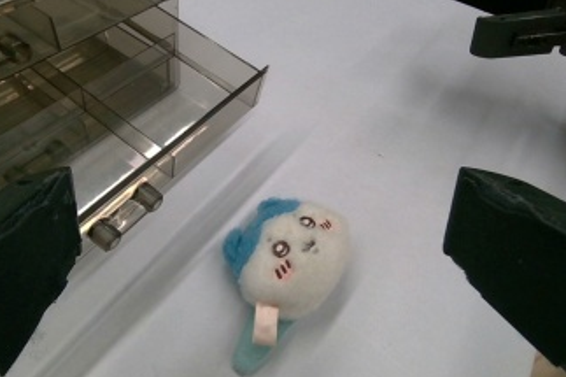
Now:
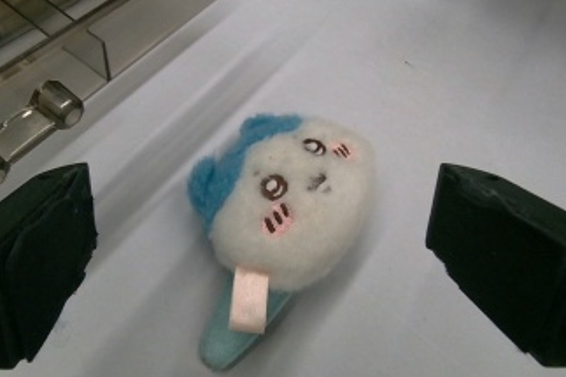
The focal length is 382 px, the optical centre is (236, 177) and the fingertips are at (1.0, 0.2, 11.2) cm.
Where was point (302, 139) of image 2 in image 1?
[299, 217]
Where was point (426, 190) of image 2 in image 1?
[393, 250]
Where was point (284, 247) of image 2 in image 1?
[288, 288]
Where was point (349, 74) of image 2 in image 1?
[335, 165]
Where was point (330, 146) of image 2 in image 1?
[318, 221]
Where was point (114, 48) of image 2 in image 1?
[180, 159]
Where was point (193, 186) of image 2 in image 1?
[227, 248]
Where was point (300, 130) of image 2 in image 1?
[298, 210]
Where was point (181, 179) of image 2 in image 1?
[216, 243]
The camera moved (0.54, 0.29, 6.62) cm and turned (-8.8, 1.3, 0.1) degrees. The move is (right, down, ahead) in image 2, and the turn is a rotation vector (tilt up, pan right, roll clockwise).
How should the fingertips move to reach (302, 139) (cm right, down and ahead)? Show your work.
Match in image 1: (299, 217)
Lens distortion: small
With the camera's turn undone = (299, 217) rotated by (8.8, -1.3, -0.1) degrees = (290, 158)
Disparity in y = 158 - 139 = 19 px
Pixels from centre = 158 - 177 = -19 px
Depth = (focal length · move down - pixels from centre · move ahead) / disparity = (382 · 0.29 - (-19) · 6.62) / 19 = (110.78 - (-125.78)) / 19 = 236.56 / 19 = 12.5 cm
Right of the camera = (x - centre x) · depth / focal length = (302 - 236) · 12.5 / 382 = 2.2 cm
Down from the camera = (y - centre y) · depth / focal length = (139 - 177) · 12.5 / 382 = -1.2 cm
From the fingertips = (right, down, depth) - fingertips = (2.2, -1.2, 12.5) - (1.0, 0.2, 11.2) = (1.2, -1.4, 1.3) cm
Between the fingers? no
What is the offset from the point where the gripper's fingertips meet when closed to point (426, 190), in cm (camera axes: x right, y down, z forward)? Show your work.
Match in image 1: (393, 250)
Lens distortion: small
With the camera's turn undone = (393, 250) rotated by (8.8, -1.3, -0.1) degrees = (380, 190)
Disparity in x = 380 - 426 = -46 px
Pixels from centre = 380 - 236 = 144 px
Depth = (focal length · move right - pixels from centre · move ahead) / disparity = (382 · 0.54 - 144 · 6.62) / (-46) = (206.28 - 953.28) / (-46) = -747 / (-46) = 16.2 cm
Right of the camera = (x - centre x) · depth / focal length = (426 - 236) · 16.2 / 382 = 8.1 cm
Down from the camera = (y - centre y) · depth / focal length = (190 - 177) · 16.2 / 382 = 0.6 cm
From the fingertips = (right, down, depth) - fingertips = (8.1, 0.6, 16.2) - (1.0, 0.2, 11.2) = (7.1, 0.4, 5.0) cm
Between the fingers? no
